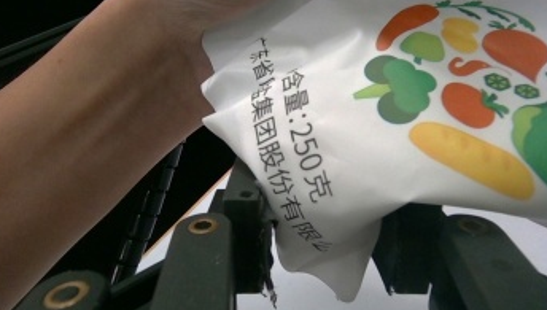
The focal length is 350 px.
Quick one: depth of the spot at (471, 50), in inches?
3.1
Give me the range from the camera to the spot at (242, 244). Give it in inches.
3.3
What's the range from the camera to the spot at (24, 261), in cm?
17.7
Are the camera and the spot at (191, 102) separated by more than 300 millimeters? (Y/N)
N
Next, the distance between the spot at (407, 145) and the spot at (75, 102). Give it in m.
0.153
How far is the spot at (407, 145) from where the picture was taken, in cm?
7.3
